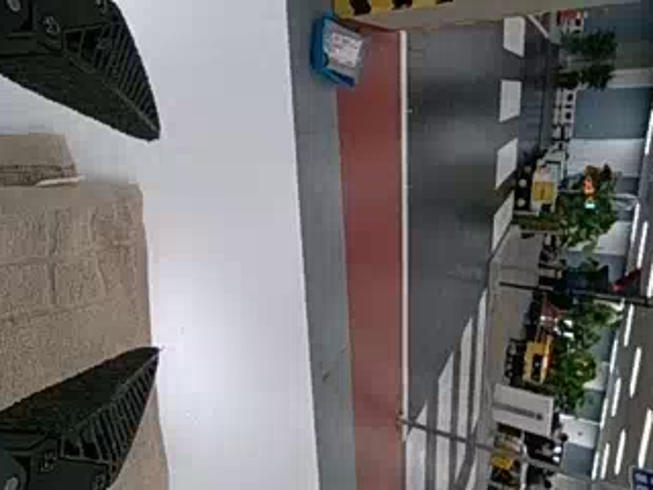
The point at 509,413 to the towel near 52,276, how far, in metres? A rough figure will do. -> 7.9
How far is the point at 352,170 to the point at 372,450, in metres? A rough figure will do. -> 1.9
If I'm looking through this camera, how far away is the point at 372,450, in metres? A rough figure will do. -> 3.0
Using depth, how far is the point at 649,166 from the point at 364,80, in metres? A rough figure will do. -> 12.2
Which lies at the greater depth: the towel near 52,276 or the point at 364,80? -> point at 364,80
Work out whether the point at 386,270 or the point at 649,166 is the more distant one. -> point at 649,166
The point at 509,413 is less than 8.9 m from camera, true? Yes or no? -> Yes
